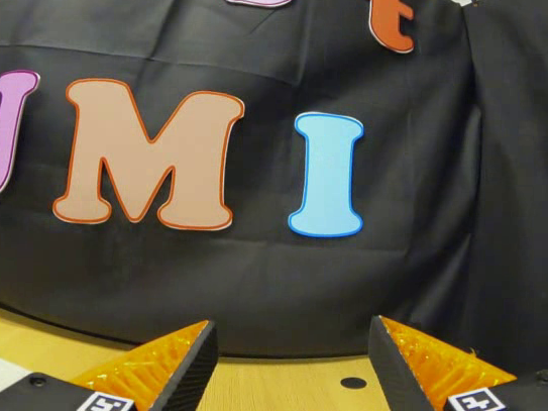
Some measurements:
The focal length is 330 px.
How far into the scene is the surface at [445, 70], counting from the camera? Tell me briefly. About 85.6 cm.
how far away is the surface at [95, 182] from the camera in this shot
Tell me briefly. About 56.0 cm.
how far the surface at [95, 182] from the surface at [507, 98]
Tell me briefly. About 118.1 cm.
Which is closer to where the photo was taken from, the surface at [225, 31] or the surface at [50, 352]? Tell me briefly. The closer one is the surface at [50, 352].
